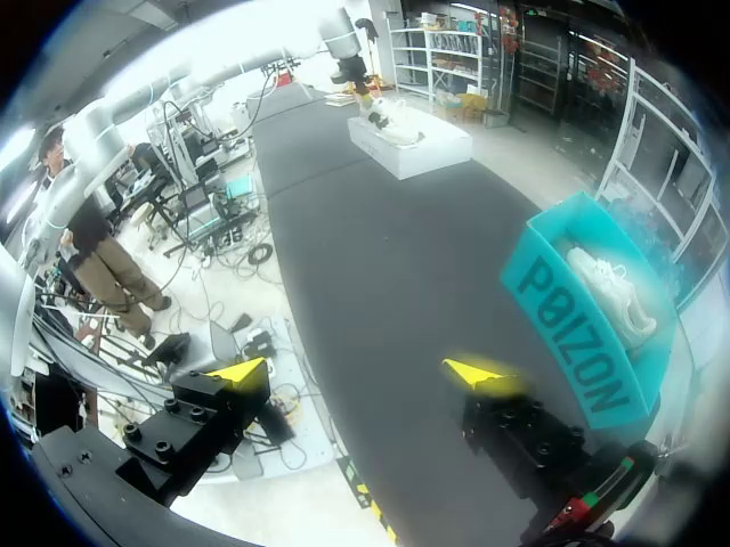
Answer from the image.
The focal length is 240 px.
Q: Pick the nearer of the surface at (468, 147) and the surface at (224, 222).
A: the surface at (468, 147)
Q: Is the surface at (335, 261) out past 25 cm from the camera? Answer yes or no.
A: yes
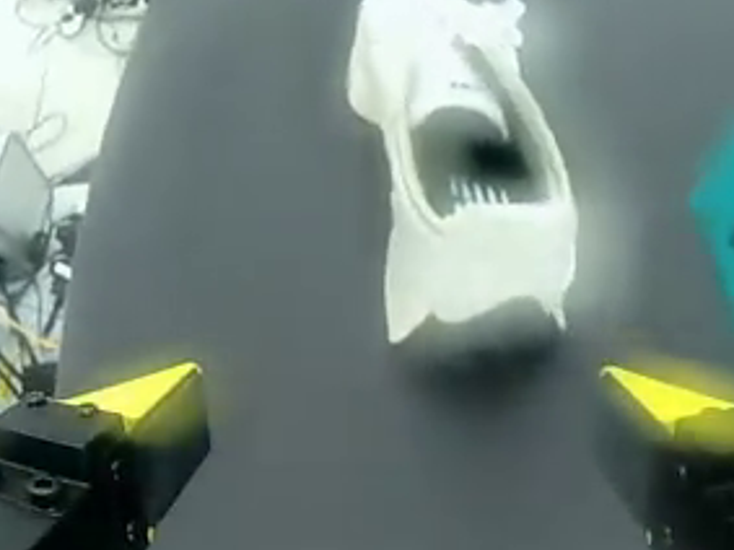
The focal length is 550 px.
Q: Pick the nearer of the surface at (673, 234) and the surface at (517, 128).
A: the surface at (517, 128)
Q: Is the surface at (504, 527) out past 10 cm from the camera? Answer yes or no.
A: yes
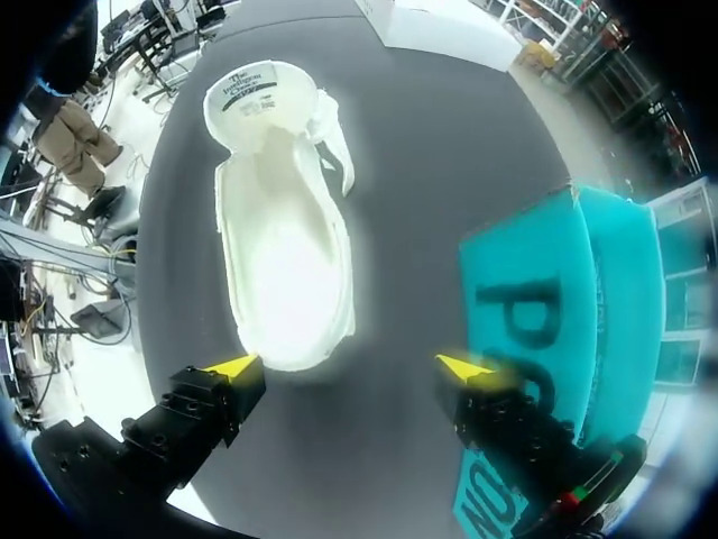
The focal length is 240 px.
Q: Pick the nearer of the surface at (480, 349) and the surface at (407, 83).
A: the surface at (480, 349)
Q: Is the surface at (469, 124) out past 60 cm from the camera? Answer yes or no.
A: no
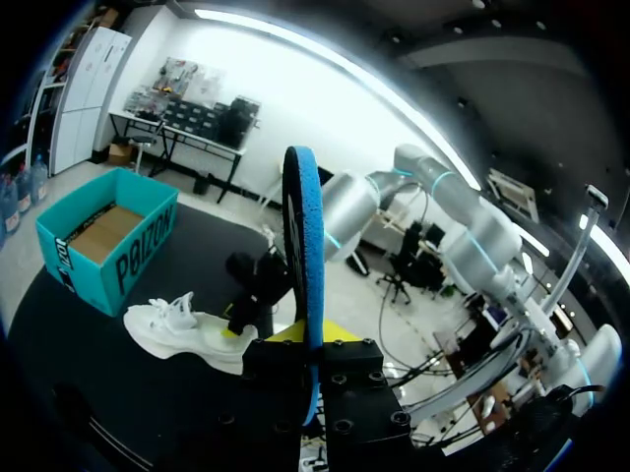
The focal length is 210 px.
Q: Pick the nearer of the surface at (381, 316) and the surface at (355, 152).
A: the surface at (381, 316)
Q: Is the surface at (409, 297) out past 600 cm from the camera? Answer yes or no.
A: no
